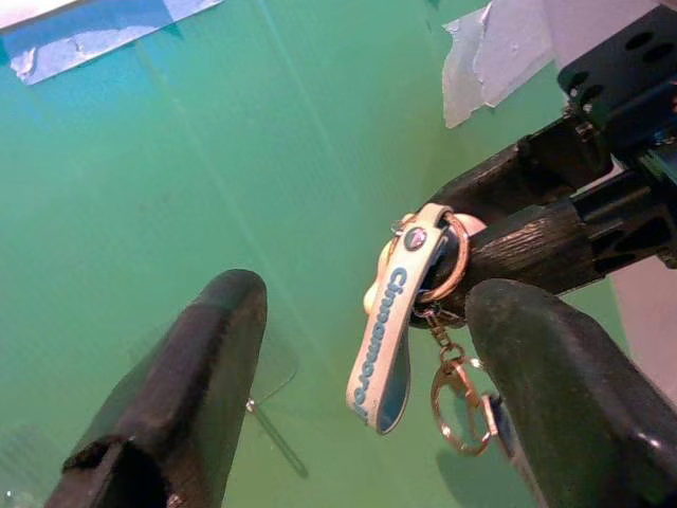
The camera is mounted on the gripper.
Is the strap at column 385, row 340 further back in the scene than the spot at column 324, row 106? Write 1 for yes and 0 for no.
=> 0
What's the camera's distance to the spot at column 648, row 38? Answer in a sentence.
=> I'd estimate 10.9 centimeters.
Say which is more distant from the camera: the spot at column 565, row 121 or the spot at column 277, row 225. Tell me briefly.
=> Looks like the spot at column 277, row 225.
Depth reading at the spot at column 607, row 267? Tell me briefly.
=> Approximately 11.3 centimeters.
Estimate the distance from the camera to the spot at column 427, row 227. Answer in a sentence.
=> The spot at column 427, row 227 sits about 12.6 centimeters away.
In this picture, how far from the camera is the spot at column 365, row 129? Tell me briefly.
=> Depth: 20.6 centimeters.
